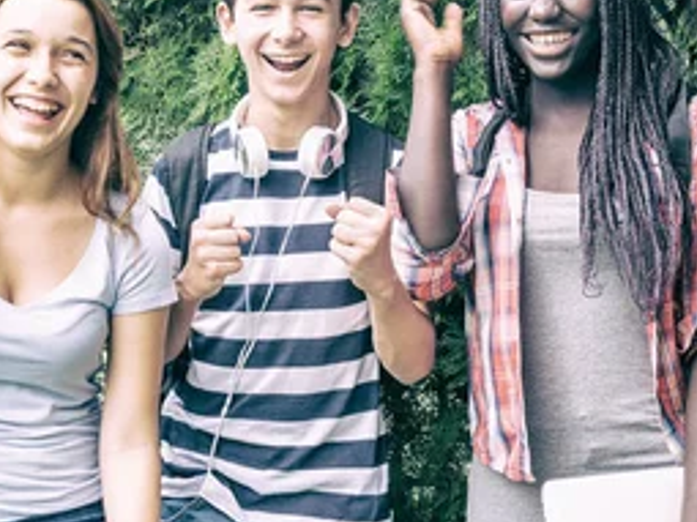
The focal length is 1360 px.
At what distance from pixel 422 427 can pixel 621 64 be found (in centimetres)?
136

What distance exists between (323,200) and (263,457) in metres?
0.62

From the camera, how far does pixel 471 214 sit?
3021mm

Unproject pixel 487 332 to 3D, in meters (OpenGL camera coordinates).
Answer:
(0.30, -0.15, -2.98)

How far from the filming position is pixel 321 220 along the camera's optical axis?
3193 millimetres

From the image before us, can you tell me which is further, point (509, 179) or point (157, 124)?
point (157, 124)

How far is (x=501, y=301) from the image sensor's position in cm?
295

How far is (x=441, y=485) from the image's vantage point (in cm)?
390

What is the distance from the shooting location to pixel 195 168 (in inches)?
129

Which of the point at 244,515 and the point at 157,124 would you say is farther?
the point at 157,124

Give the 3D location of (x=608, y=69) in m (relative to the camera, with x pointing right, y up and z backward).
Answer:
(0.56, 0.42, -2.97)

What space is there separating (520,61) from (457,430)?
1193 mm

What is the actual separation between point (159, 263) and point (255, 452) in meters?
0.50

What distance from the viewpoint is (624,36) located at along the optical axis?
9.74ft

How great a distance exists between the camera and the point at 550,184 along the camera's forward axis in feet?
9.88

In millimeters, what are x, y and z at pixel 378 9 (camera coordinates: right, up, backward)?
(82, 688, -3702)

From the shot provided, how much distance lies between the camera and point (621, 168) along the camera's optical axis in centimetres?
291

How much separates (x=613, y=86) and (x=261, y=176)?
2.72 feet

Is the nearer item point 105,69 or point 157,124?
point 105,69

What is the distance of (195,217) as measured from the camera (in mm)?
3261

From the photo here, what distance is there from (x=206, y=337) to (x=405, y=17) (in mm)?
882
